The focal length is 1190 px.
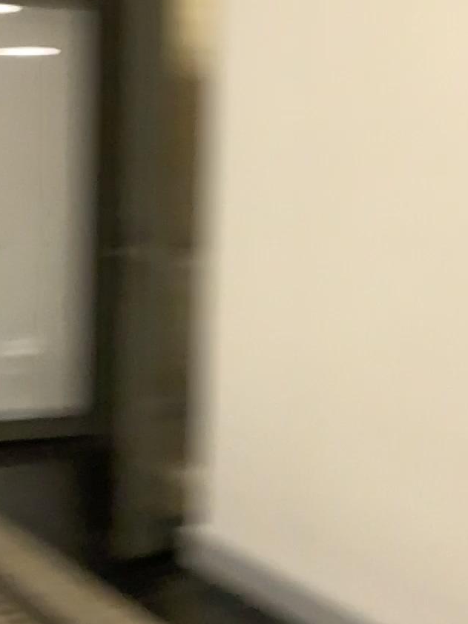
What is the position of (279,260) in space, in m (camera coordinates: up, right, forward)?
(0.16, 0.14, 3.60)

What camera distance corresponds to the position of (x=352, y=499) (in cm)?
337

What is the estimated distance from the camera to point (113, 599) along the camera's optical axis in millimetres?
3789

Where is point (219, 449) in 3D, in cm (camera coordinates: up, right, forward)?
(-45, -5, 390)

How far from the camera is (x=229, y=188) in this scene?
3796mm

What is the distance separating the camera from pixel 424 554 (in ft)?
10.3

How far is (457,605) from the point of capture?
3.05 m

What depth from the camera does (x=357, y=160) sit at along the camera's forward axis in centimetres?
326

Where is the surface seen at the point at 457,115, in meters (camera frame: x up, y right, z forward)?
(0.49, 0.56, 2.94)

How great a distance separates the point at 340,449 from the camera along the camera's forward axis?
340 cm

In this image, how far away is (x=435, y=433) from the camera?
308cm

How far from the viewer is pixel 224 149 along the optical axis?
3812 millimetres
